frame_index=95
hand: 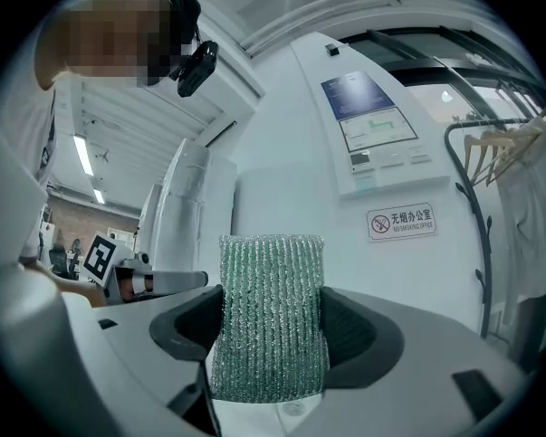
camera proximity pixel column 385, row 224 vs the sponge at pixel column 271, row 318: sponge at pixel column 271, row 318
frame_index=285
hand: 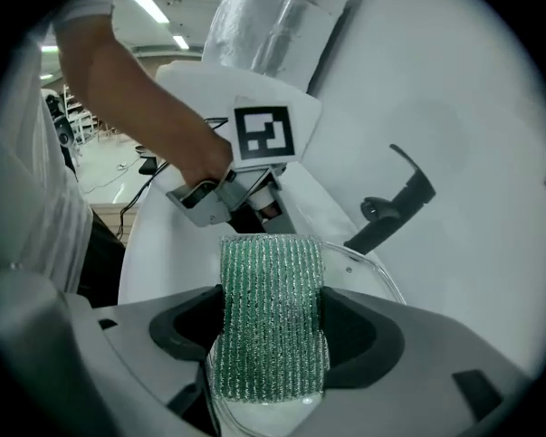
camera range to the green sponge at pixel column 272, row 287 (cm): 8.4
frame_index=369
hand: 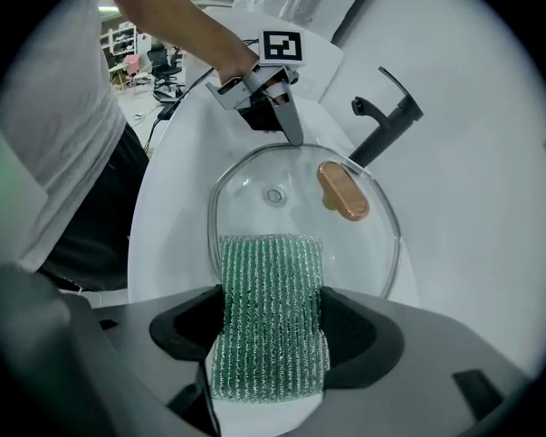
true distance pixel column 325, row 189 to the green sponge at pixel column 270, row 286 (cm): 10.8
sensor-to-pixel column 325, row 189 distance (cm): 13.6
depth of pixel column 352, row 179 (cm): 13.4
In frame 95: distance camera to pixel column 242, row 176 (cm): 91.0
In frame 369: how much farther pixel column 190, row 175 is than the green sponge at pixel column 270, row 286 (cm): 6.9
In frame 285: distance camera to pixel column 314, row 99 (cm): 35.3
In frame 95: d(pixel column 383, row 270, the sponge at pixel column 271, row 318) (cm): 48.4
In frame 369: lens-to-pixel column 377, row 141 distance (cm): 19.1
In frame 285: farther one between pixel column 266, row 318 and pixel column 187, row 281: pixel column 187, row 281
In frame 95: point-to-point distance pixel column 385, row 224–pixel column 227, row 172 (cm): 82.4
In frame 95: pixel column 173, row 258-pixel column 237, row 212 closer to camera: pixel column 173, row 258
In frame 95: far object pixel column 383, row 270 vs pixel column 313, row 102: pixel column 313, row 102
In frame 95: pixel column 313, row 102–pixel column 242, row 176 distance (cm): 69.4
